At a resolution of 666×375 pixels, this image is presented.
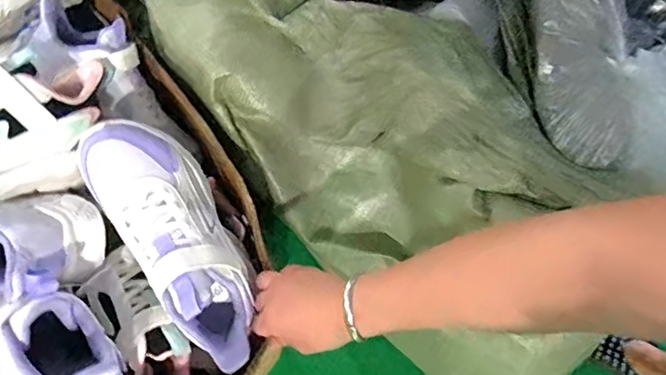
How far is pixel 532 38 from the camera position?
55.1 cm

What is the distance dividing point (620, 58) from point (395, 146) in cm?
22.5

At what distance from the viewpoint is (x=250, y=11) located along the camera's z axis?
0.566m

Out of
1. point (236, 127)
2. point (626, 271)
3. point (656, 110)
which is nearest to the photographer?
point (626, 271)

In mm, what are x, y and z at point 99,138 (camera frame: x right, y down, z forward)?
(-208, -44, 441)

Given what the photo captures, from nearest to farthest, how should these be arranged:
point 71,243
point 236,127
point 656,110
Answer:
point 71,243 → point 656,110 → point 236,127

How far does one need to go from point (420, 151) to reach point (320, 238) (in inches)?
6.65

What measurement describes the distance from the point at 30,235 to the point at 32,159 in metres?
0.079

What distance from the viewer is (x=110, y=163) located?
0.439 meters

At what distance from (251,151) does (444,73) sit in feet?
0.772

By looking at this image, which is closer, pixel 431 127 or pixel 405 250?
pixel 431 127

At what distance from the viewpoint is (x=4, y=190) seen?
1.426 feet

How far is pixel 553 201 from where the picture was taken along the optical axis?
0.484 m

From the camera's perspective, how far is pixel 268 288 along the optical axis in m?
0.467

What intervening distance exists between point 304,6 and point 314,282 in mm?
300

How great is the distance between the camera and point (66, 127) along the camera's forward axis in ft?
1.528

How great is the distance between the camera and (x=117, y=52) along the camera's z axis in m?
0.538

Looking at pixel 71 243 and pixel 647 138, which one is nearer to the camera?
pixel 71 243

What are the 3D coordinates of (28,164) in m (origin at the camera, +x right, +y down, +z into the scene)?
(-0.280, -0.021, 0.450)

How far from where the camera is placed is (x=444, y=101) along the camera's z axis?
20.14 inches

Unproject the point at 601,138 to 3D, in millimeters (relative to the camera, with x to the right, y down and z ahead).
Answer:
(253, -48, 515)

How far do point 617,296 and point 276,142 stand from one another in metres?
0.412

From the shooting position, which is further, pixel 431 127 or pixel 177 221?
pixel 431 127
